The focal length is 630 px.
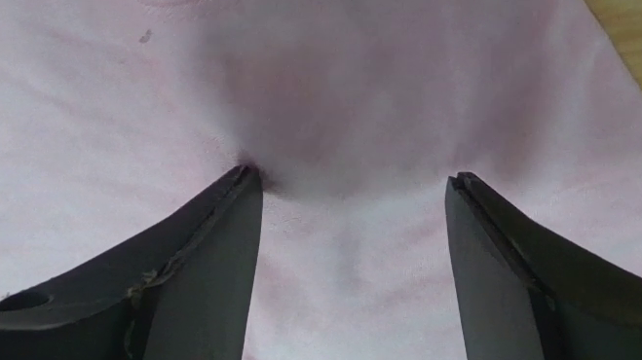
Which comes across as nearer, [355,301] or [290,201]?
[290,201]

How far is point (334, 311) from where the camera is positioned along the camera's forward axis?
8.62 inches

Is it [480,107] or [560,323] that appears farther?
[480,107]

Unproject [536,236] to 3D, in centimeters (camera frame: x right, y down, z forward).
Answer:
(3.4, 0.9, 10.0)

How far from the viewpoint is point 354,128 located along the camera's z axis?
0.500 ft

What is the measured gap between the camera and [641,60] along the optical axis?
136 mm

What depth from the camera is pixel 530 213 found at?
0.570ft

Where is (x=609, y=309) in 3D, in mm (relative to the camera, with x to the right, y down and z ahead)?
(32, 14, 70)

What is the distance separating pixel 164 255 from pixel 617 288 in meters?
0.063

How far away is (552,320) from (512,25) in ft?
0.265

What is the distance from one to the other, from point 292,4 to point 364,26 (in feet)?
0.054

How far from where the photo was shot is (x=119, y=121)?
0.545 ft

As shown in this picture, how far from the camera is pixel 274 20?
5.14 inches

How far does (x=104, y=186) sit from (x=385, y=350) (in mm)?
118

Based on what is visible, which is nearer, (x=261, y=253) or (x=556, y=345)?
(x=556, y=345)

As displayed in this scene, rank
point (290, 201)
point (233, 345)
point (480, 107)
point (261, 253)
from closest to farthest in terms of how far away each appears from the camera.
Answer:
point (233, 345)
point (480, 107)
point (290, 201)
point (261, 253)

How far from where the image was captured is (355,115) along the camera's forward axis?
150 millimetres

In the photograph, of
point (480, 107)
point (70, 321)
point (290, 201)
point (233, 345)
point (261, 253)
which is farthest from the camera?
point (261, 253)

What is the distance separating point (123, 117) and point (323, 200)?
5.7 cm

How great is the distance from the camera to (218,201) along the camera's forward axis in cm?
12.4

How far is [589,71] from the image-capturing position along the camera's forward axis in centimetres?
13.9

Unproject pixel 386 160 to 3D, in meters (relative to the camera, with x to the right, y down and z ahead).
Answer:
(0.017, -0.005, 0.160)
